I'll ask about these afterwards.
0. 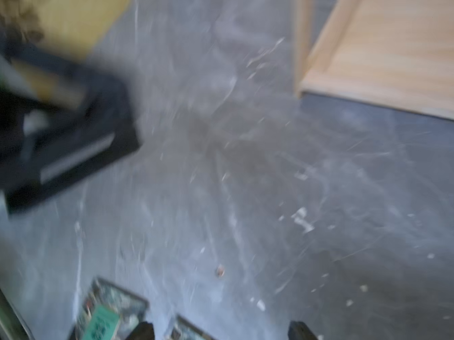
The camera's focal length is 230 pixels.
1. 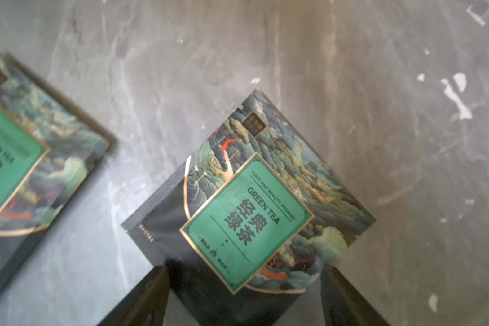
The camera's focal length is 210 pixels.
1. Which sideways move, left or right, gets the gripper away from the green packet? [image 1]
Right
